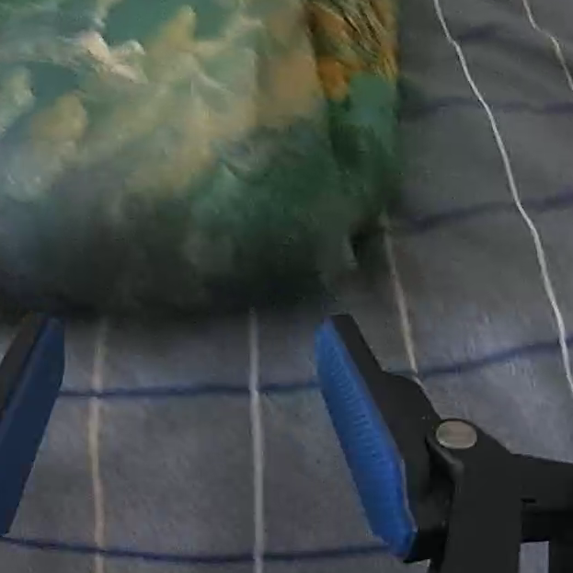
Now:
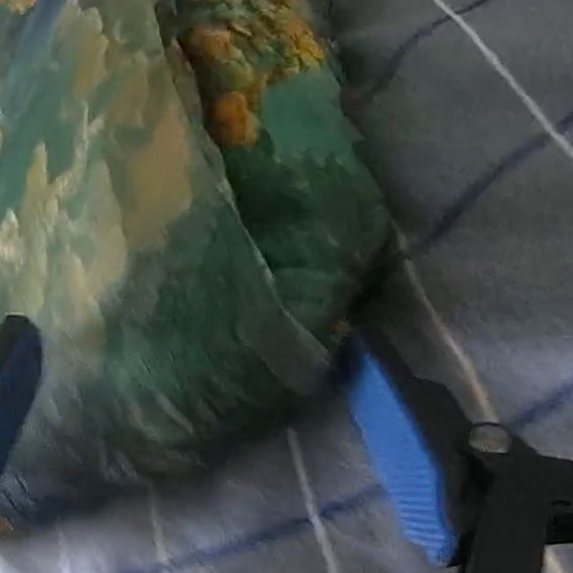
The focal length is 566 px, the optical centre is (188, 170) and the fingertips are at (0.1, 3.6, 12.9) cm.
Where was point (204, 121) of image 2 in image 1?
[312, 66]
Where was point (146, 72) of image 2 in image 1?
[294, 9]
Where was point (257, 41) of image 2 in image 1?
[360, 37]
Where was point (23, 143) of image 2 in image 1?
out of view
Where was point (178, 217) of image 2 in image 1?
[295, 116]
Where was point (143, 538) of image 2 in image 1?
[82, 362]
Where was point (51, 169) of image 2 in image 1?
[196, 32]
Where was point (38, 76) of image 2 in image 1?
out of view
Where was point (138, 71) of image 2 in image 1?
[290, 5]
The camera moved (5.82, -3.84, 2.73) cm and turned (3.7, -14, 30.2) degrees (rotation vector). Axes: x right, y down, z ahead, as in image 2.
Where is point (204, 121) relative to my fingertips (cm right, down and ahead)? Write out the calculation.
Match in image 1: (312, 66)
Lens distortion: small
Corrected for the turn = (312, 66) rotated by (-3.7, 14, -30.2) degrees = (392, 8)
Disparity in x = 392 - 204 = 188 px
Pixels from centre = 392 - 188 = 204 px
Depth = (focal length * move right - pixels from centre * move ahead) / disparity = (566 * 5.82 - 204 * 2.73) / 188 = (3294.12 - 556.92) / 188 = 2737.2 / 188 = 14.6 cm
Right of the camera = (x - centre x) * depth / focal length = (204 - 188) * 14.6 / 566 = 0.4 cm
Down from the camera = (y - centre y) * depth / focal length = (121 - 170) * 14.6 / 566 = -1.3 cm
Offset = (right, down, depth) - fingertips = (0.4, -1.3, 14.6) - (0.1, 3.6, 12.9) = (0.3, -4.9, 1.7) cm
Would the fingertips close on that exact spot? no
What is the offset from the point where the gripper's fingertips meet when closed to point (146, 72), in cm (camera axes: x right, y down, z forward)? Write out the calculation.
Match in image 1: (294, 9)
Lens distortion: small
Corrected for the turn = (294, 9) rotated by (-3.7, 14, -30.2) degrees = (343, -31)
Disparity in x = 343 - 146 = 197 px
Pixels from centre = 343 - 188 = 155 px
Depth = (focal length * move right - pixels from centre * move ahead) / disparity = (566 * 5.82 - 155 * 2.73) / 197 = (3294.12 - 423.15) / 197 = 2870.97 / 197 = 14.6 cm
Right of the camera = (x - centre x) * depth / focal length = (146 - 188) * 14.6 / 566 = -1.1 cm
Down from the camera = (y - centre y) * depth / focal length = (72 - 170) * 14.6 / 566 = -2.5 cm
Offset = (right, down, depth) - fingertips = (-1.1, -2.5, 14.6) - (0.1, 3.6, 12.9) = (-1.2, -6.1, 1.7) cm
Would the fingertips close on that exact spot? no
